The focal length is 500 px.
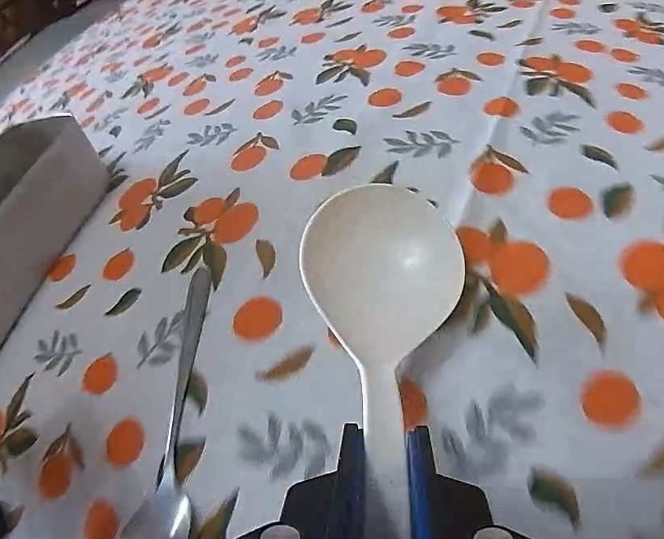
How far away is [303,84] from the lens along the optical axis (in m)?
0.33

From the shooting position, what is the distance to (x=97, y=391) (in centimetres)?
20.4

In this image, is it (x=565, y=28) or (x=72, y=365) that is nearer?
(x=72, y=365)

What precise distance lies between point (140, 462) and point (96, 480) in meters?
0.02

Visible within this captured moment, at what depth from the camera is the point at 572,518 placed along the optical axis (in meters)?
0.12

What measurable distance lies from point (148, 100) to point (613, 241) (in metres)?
0.37

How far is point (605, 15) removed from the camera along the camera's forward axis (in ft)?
1.05

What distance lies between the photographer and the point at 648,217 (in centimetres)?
18.7

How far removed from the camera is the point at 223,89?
358 millimetres

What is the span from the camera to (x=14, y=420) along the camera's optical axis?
0.682ft

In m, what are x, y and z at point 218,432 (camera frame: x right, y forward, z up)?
(-0.043, 0.176, -0.059)

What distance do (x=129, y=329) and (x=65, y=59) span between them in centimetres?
60.9

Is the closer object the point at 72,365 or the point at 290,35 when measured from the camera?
the point at 72,365

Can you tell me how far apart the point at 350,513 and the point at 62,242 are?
266mm

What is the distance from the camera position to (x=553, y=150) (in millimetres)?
227

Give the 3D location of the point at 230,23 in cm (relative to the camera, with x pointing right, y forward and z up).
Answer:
(-11.0, 46.8, 25.6)

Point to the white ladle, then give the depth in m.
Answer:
(382,276), 0.166 m

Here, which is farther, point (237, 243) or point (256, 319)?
point (237, 243)
